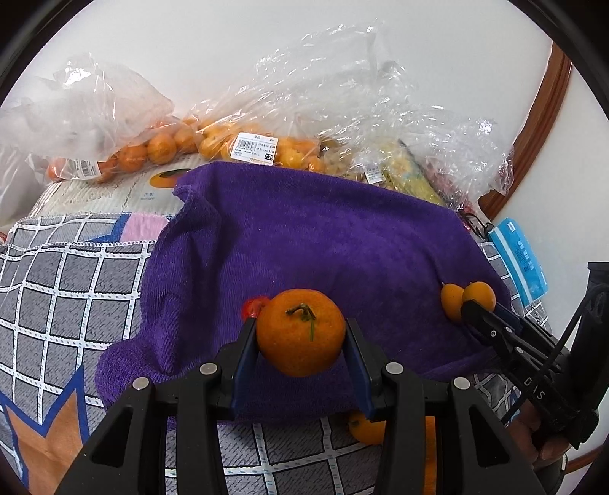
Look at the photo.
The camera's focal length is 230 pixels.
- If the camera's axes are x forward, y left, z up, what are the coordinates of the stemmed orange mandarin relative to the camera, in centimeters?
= (9.5, 0.0, -2.8)
